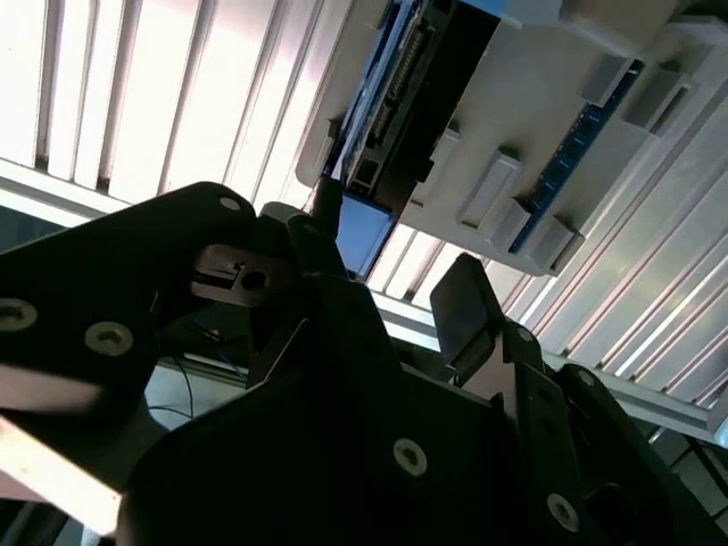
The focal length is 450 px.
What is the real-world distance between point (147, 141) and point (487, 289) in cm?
25.8

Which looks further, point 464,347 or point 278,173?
point 278,173

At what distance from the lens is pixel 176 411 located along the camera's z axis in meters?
1.396

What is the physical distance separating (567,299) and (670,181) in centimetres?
11.4

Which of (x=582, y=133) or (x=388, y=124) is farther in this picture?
(x=582, y=133)

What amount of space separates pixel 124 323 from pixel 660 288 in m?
0.409

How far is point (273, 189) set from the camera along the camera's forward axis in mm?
316

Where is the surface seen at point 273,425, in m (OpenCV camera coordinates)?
(-0.013, 0.023, 0.067)

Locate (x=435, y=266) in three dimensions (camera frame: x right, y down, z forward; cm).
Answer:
(5.6, -0.3, 35.1)

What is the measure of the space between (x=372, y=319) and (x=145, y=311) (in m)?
0.039

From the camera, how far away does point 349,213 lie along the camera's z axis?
156 mm

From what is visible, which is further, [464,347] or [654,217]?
[654,217]

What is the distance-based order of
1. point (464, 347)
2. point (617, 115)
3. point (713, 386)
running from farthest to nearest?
1. point (713, 386)
2. point (617, 115)
3. point (464, 347)

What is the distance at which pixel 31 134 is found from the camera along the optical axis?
291 mm

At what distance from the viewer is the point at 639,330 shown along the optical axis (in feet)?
1.270

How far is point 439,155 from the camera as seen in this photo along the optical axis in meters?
0.291

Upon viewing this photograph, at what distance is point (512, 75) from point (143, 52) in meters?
0.224

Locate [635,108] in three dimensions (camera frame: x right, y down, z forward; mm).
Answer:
(173, -103, 283)

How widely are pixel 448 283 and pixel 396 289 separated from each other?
0.210 metres

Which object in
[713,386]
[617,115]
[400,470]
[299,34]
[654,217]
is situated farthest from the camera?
[713,386]

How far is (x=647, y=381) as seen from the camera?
1.375 feet

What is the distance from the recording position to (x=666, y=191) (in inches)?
12.71

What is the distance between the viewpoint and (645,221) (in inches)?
13.16
